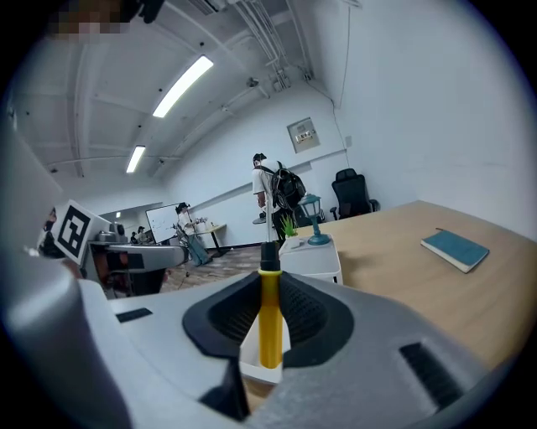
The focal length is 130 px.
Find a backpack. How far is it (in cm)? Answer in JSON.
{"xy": [288, 189], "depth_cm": 122.9}
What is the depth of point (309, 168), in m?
2.149
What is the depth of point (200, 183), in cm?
314.2
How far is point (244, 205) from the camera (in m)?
2.867
